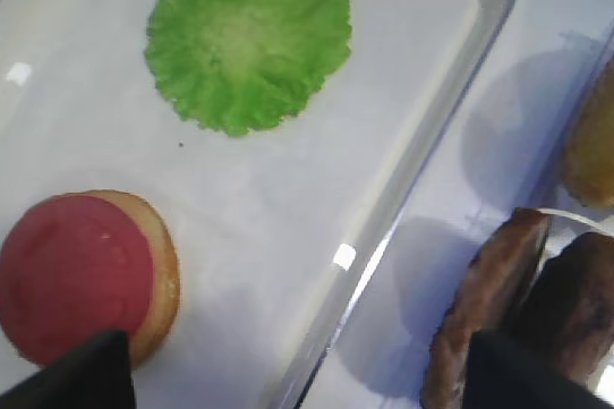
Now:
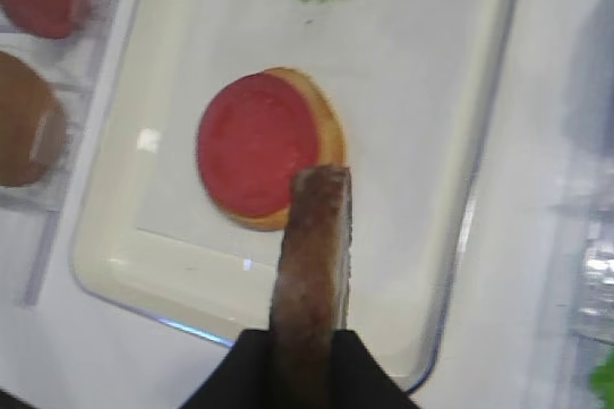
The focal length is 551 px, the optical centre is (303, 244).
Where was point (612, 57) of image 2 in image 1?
[442, 307]
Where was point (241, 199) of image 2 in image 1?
[42, 341]
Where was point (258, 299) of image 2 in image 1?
out of view
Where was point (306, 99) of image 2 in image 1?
[147, 248]
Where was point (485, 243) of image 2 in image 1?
out of view
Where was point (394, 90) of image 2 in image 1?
[244, 259]
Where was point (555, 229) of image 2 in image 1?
out of view
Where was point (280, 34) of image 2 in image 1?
[136, 142]
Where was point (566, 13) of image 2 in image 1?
[417, 247]
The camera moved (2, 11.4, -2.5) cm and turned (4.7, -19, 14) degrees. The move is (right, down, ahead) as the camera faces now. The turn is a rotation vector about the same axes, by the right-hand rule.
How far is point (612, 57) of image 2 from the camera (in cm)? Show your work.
Match in image 1: (442, 307)
Lens distortion: small
Without the rotation = (442, 307) rotated by (-4.7, 19, -14) degrees = (684, 300)
Disparity in y = 300 − 57 = 243 px
Pixels from centre = 300 − 244 = 56 px
Depth = (focal length × move down − pixels from centre × move ahead) / disparity = (551 × 11.4 − 56 × (-2.5)) / 243 = (6281.4 − (-140)) / 243 = 6421.4 / 243 = 26.4 cm
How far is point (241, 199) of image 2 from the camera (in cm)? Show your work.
Match in image 1: (42, 341)
Lens distortion: small
Without the rotation = (42, 341) rotated by (-4.7, 19, -14) degrees = (271, 413)
Disparity in y = 413 − 199 = 214 px
Pixels from centre = 413 − 244 = 169 px
Depth = (focal length × move down − pixels from centre × move ahead) / disparity = (551 × 11.4 − 169 × (-2.5)) / 214 = (6281.4 − (-422.5)) / 214 = 6703.9 / 214 = 31.3 cm
